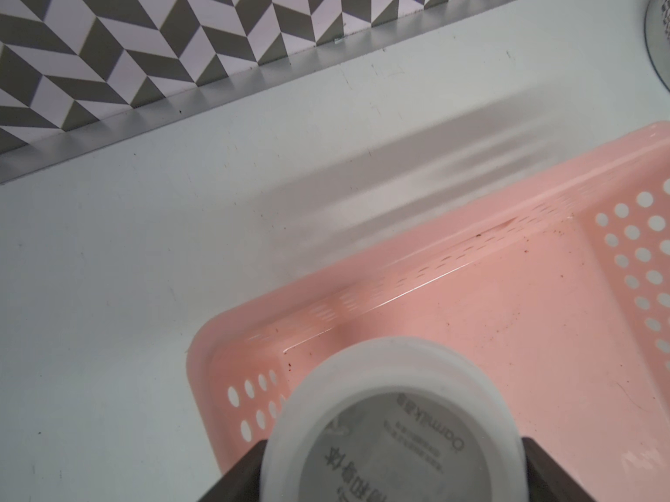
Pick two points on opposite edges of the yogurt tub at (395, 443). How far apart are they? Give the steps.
Real span ≈ 6.6 cm
Edges: (273, 429), (517, 429)
Apparent span = 517 − 273 = 244 px
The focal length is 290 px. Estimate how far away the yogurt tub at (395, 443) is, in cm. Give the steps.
Distance from the camera = focal length × real span ÷ apparent span = 290 × 6.6 ÷ 244 = 7.8 cm
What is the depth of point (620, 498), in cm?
20.0
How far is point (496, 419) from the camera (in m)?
0.079
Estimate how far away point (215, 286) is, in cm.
20.7
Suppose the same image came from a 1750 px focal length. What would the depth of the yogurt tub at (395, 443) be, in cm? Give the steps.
Distance from the camera = focal length × real span ÷ apparent span = 1750 × 6.6 ÷ 244 = 47.3 cm
